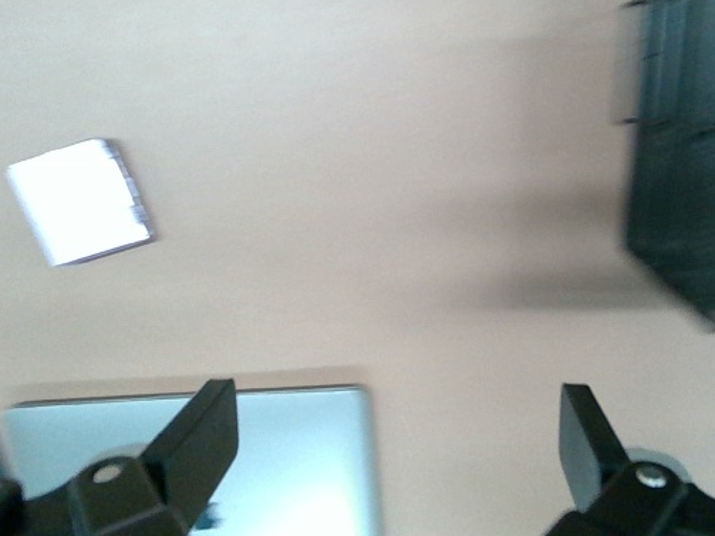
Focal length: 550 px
<question>How do I get my jaws over to the silver laptop? Need all three directions.</question>
<answer>0.108 meters left, 0.221 meters down and 0.294 meters forward to reach the silver laptop.</answer>
